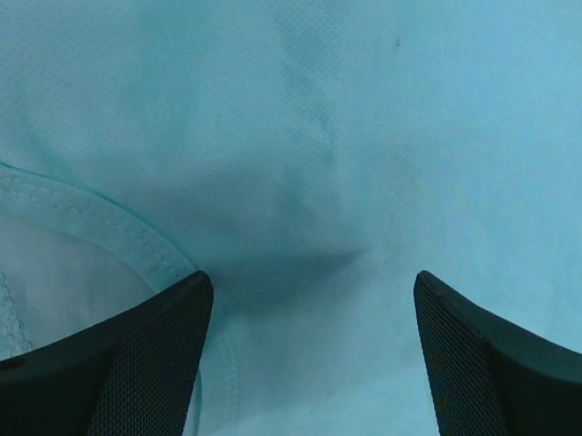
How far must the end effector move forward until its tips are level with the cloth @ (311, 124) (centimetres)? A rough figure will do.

4cm

